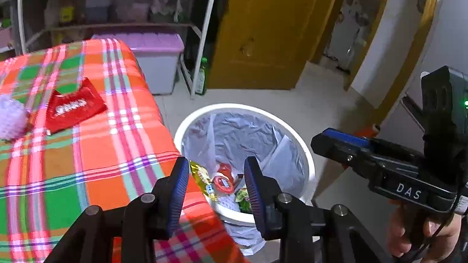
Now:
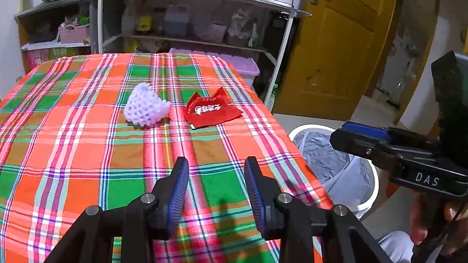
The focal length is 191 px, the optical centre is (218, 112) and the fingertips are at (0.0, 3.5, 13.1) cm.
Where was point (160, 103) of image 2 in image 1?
[16, 112]
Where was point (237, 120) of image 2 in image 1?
[99, 116]
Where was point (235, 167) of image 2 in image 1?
[79, 180]
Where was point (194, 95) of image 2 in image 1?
[54, 94]
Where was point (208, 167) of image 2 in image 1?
[53, 181]
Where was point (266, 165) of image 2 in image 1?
[118, 174]
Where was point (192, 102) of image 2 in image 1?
[53, 102]
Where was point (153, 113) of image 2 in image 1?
[11, 125]
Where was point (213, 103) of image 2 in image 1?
[76, 99]
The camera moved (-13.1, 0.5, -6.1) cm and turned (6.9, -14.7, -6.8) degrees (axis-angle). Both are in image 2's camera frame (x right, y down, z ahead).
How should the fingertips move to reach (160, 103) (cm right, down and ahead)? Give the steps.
In image 1: (16, 112)
Lens distortion: too large to triangulate
Depth ≈ 24.9 cm
Right of the camera ≈ -7.8 cm
Down from the camera ≈ -1.2 cm
Offset = (right, down, depth) − fingertips = (-7.8, -1.2, 24.9) − (0.0, 3.5, 13.1) = (-7.8, -4.7, 11.8) cm
Between the fingers? no
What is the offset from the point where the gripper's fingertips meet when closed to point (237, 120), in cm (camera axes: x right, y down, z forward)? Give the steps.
In image 1: (99, 116)
Lens distortion: too large to triangulate
Depth ≈ 30.9 cm
Right of the camera = (x − centre x) × depth / focal length = (237 − 218) × 30.9 / 191 = 3.1 cm
Down from the camera = (y − centre y) × depth / focal length = (120 − 112) × 30.9 / 191 = 1.3 cm
Offset = (right, down, depth) − fingertips = (3.1, 1.3, 30.9) − (0.0, 3.5, 13.1) = (3.1, -2.2, 17.8) cm
Between the fingers? no
